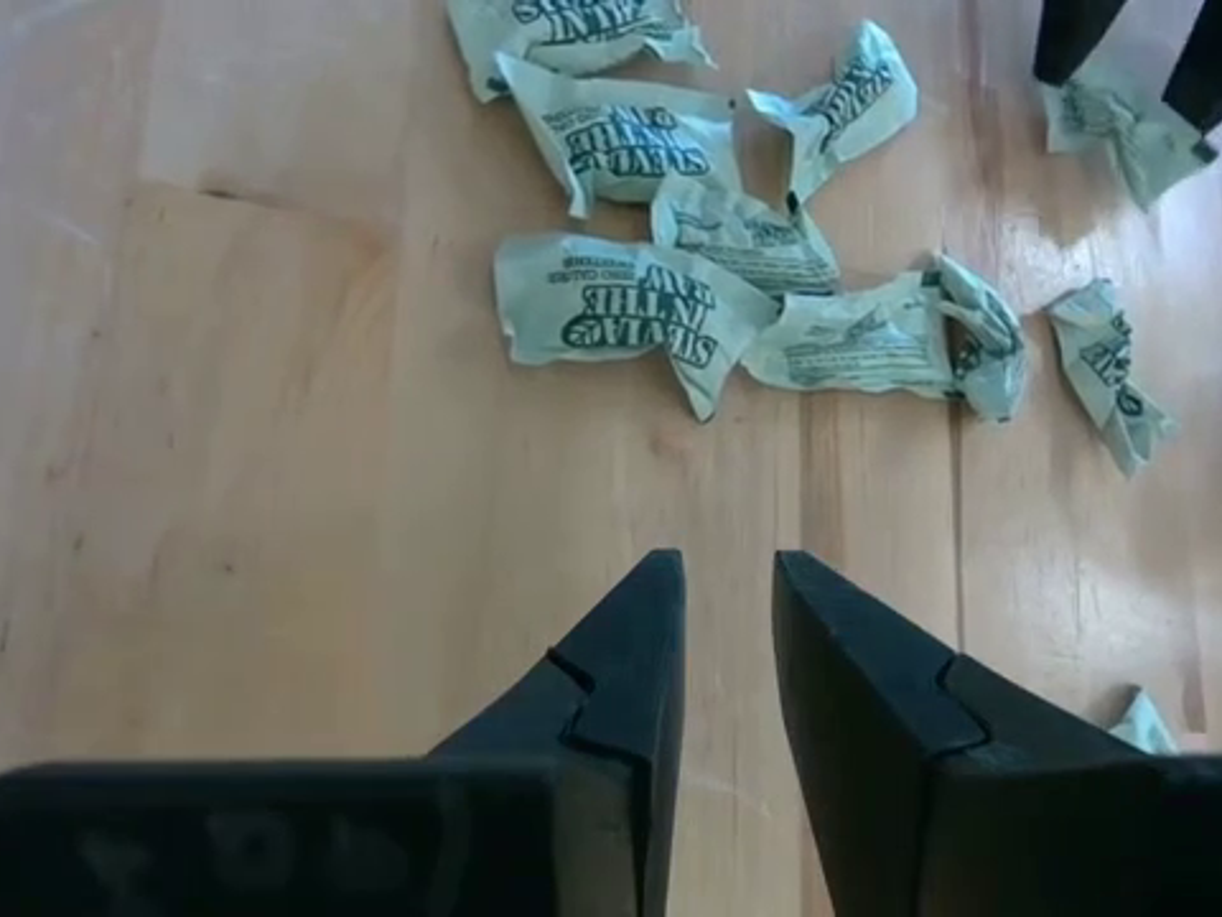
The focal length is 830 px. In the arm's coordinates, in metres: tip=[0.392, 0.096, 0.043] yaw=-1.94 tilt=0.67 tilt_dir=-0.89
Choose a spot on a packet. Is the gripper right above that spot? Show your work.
Packet: pixel (625, 131)
Where the gripper would land: (616, 610)
Error right in the picture ≈ -0.004 m
Error up in the picture ≈ 0.094 m
Picture right, in the arm's axes = (cos(yaw), sin(yaw)) = (cos(-1.94), sin(-1.94)) = (-0.361, -0.933)
Picture up, in the arm's axes = (-sin(yaw), cos(yaw)) = (0.933, -0.361)
Move = error right × picture right + error up × picture up = -0.004 × (-0.361, -0.933) + 0.094 × (0.933, -0.361) = (0.089, -0.030) m
New position = tip + move = (0.392, 0.096) + (0.089, -0.030) = (0.481, 0.066) m
Length of the move = √(0.089² + (-0.030)²) = 0.094 m
Lined up (within 0.02 m)? 0.094 ≥ 0.02, so no
